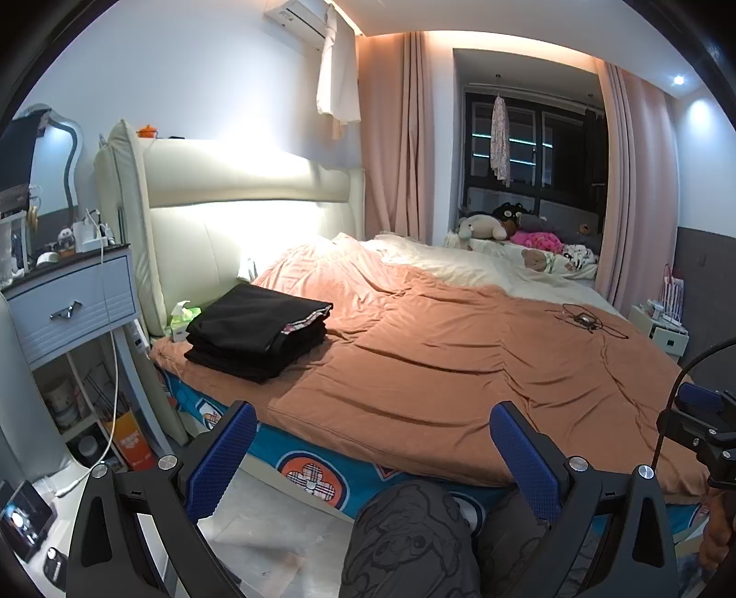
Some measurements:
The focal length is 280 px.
Query: For this image, is the point at column 318, row 263 less than 200cm away from the camera? Reply YES or NO.
Result: YES.
Query: Compute the norm of the vector from the point at column 557, row 124 to the point at column 129, row 333. Report lengths in cm.
Result: roughly 337.9cm
Query: Check whether the point at column 557, row 124 lies at a greater depth than the point at column 272, row 199. Reply YES or NO.
Result: YES.
Query: Taking depth into account, what's the distance between the point at column 318, row 263 and the point at column 272, row 199? Report lengths in cm.
Result: Somewhere around 44.7cm.
Query: Give me the direct distance from the point at column 262, row 226 to the point at column 294, row 132. Report lengths in cm.
Result: I get 63.0cm.
